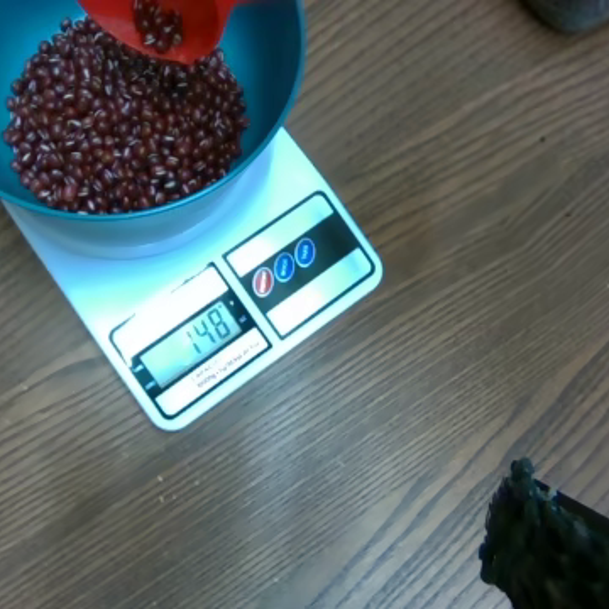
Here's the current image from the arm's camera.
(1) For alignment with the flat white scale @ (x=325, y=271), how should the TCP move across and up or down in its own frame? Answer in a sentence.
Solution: The alignment correction needed for the flat white scale @ (x=325, y=271) in the gripper's own frame is 4.8 cm to the right and 4.5 cm down.
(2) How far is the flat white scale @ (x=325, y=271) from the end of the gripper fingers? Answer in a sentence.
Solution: The straight-line distance between the gripper tips and the flat white scale @ (x=325, y=271) is 22.1 cm.
